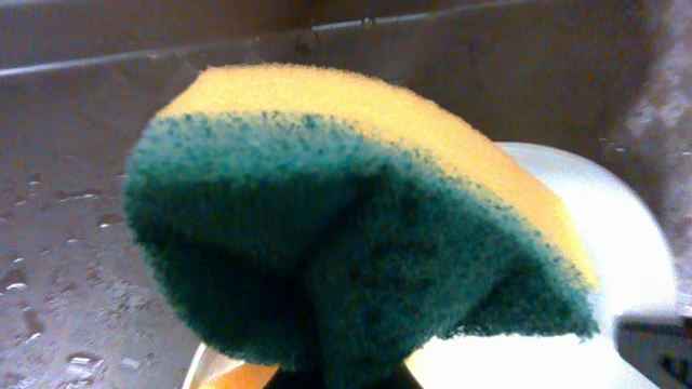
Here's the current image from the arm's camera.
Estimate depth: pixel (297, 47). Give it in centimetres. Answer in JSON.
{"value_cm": 10.1}
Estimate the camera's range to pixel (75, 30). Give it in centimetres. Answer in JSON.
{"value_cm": 8.5}
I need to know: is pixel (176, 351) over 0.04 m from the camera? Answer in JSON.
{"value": true}
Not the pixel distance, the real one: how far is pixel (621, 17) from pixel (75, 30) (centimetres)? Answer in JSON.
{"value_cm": 17.4}
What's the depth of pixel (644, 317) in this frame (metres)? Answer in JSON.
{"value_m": 0.140}
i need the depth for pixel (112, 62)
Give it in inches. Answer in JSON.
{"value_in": 3.6}
